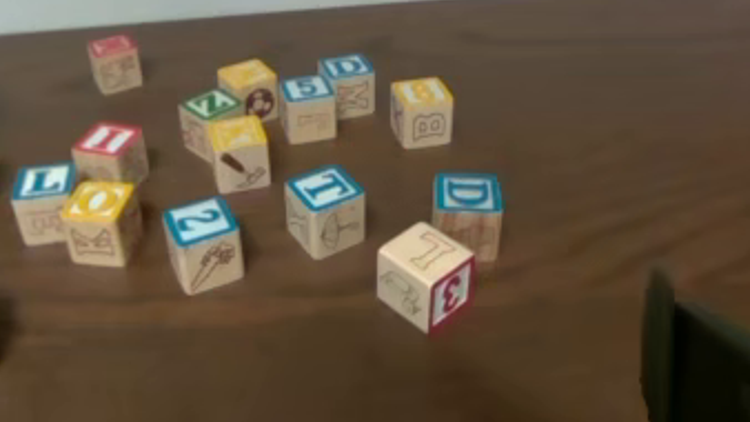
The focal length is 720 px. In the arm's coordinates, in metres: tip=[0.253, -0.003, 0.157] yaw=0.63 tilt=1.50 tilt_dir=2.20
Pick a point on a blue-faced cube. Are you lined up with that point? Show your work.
Blue-faced cube: at (325, 207)
Going straight down, the gripper lands: below the image
Offset right in the image ~ 0.011 m
Offset up in the image ~ 0.211 m
Image right, in the arm's axes = (cos(yaw), sin(yaw)) = (cos(0.63), sin(0.63)) = (0.808, 0.589)
Image up, in the arm's axes = (-sin(yaw), cos(yaw)) = (-0.589, 0.808)
Move = offset right * image right + offset up * image up = 0.011 * (0.808, 0.589) + 0.211 * (-0.589, 0.808) = (-0.115, 0.177) m
Goal = tip + move = (0.253, -0.003) + (-0.115, 0.177) = (0.138, 0.174) m
Length of the move = sqrt((-0.115)**2 + 0.177**2) = 0.211 m
Lined up (within 0.02 m)? 0.211 >= 0.02, so no
